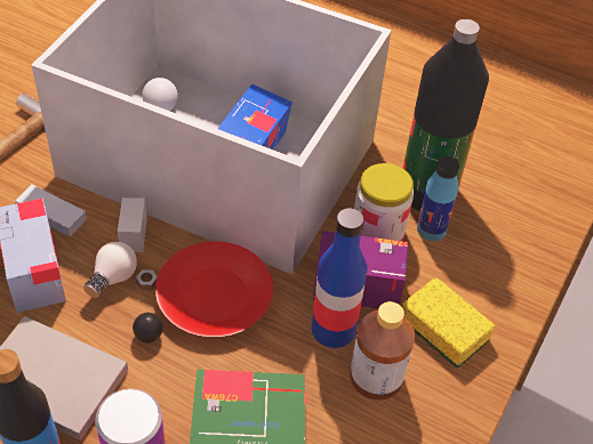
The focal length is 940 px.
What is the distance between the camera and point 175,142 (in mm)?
1222

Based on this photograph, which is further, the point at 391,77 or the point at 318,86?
the point at 391,77

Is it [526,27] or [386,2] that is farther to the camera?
[386,2]

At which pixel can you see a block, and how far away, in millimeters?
(133,223), 1300 millimeters

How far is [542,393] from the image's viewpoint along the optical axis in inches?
90.56

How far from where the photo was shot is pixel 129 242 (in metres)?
1.308

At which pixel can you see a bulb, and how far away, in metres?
(111, 267), 1.249 metres

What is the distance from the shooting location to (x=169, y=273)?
128.5 cm

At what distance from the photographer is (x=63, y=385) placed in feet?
3.802

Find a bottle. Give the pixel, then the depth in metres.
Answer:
(439,200), 1.301 metres

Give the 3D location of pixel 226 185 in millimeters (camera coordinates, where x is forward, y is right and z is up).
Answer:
(1238, -92, 48)

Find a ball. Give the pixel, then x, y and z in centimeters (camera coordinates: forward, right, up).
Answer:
[147,328], at (120.1, -19.2, -13.7)

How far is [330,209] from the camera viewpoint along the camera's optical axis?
1.390 metres

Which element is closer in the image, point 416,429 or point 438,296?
point 416,429

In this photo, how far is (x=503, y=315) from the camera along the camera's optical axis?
129.0 centimetres

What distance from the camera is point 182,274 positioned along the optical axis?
129.3 cm

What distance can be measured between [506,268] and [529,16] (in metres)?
0.482

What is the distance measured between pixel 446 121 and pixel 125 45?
520 mm

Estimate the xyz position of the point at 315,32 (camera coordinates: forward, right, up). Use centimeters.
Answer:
(137.7, 2.8, 27.9)

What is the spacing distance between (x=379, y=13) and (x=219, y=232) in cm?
61.0

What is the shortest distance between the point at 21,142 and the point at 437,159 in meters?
0.635
